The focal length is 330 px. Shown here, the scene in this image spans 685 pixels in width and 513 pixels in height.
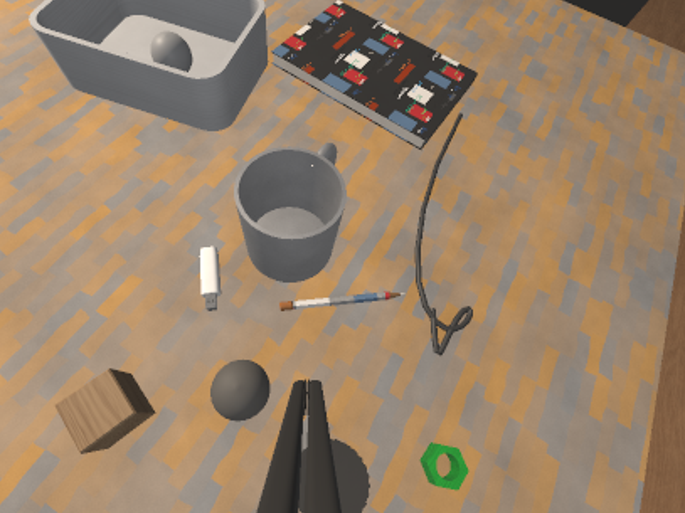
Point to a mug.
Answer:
(290, 207)

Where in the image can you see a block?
(105, 411)

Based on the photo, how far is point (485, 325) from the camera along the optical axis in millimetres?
288

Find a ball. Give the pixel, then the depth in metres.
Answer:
(239, 391), 0.198 metres

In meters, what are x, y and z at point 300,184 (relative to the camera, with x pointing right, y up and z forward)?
(-0.036, 0.059, 0.276)

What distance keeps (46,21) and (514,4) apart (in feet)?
1.95

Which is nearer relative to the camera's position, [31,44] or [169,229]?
[169,229]

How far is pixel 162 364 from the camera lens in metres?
0.23

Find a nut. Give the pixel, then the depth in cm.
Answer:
(455, 470), 22.7 cm

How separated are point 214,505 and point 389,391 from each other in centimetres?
14.3

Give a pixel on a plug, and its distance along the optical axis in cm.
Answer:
(209, 276), 25.6 cm

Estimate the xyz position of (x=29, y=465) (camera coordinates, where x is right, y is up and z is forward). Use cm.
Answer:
(-20.4, -13.6, 19.3)

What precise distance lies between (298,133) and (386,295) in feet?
0.65

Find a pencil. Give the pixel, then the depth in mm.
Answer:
(337, 300), 270 mm

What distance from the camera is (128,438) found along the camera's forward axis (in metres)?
0.21

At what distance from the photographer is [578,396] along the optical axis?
0.27 meters

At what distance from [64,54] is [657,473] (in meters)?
1.69

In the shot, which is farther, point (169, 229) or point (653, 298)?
point (653, 298)

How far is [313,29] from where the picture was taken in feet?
1.34

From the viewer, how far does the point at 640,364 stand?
295 millimetres

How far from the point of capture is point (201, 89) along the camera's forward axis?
294 mm

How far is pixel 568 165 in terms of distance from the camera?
0.39 metres

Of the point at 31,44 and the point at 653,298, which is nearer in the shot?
the point at 653,298
